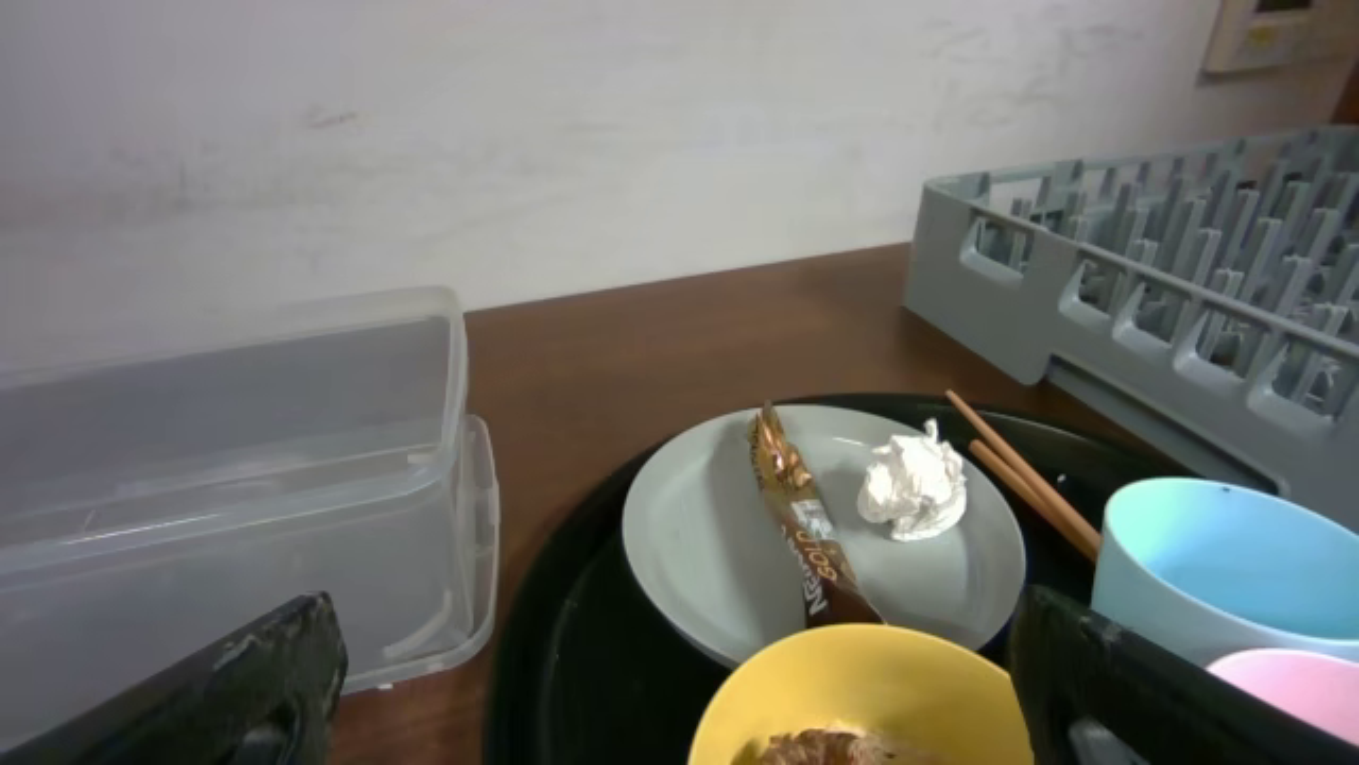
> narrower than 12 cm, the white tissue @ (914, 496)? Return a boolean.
true
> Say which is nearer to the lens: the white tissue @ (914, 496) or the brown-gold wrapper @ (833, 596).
Looking at the white tissue @ (914, 496) and the brown-gold wrapper @ (833, 596), the camera sits closer to the brown-gold wrapper.
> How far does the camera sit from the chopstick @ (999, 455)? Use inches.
The depth of the chopstick @ (999, 455) is 14.9 in.
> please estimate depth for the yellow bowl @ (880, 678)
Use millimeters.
The yellow bowl @ (880, 678) is at a depth of 241 mm.
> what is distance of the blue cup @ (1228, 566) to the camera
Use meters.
Measured from the camera, the blue cup @ (1228, 566) is 0.244 m away.
